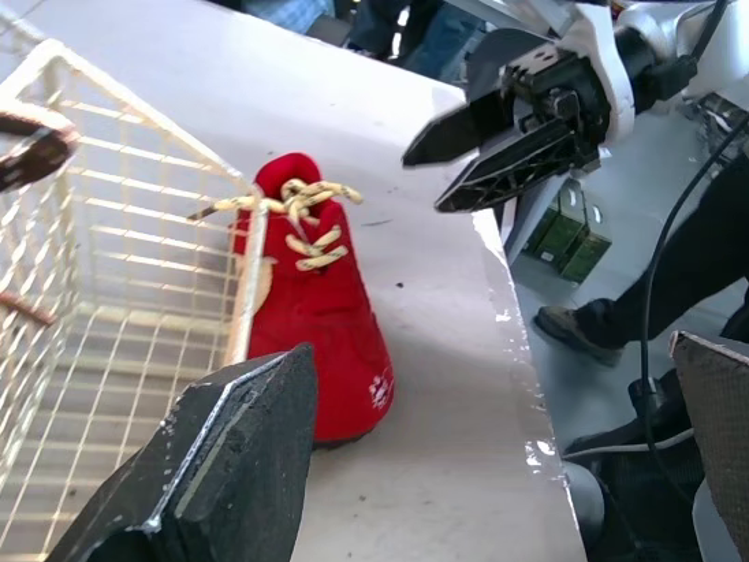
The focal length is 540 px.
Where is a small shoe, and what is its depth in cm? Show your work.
Position in the image: (315, 301)
Edge pixels: (282, 157), (336, 444)
Span in the image = sqrt((336 - 282)^2 + (444 - 157)^2) = 292 px
Physical span ≈ 14.7 cm
Depth = focal length * physical span / span in the image = 540 * 14.7 / 292 = 27.2 cm
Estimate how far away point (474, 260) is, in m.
0.41
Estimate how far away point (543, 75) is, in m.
0.26
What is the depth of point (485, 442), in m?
0.30
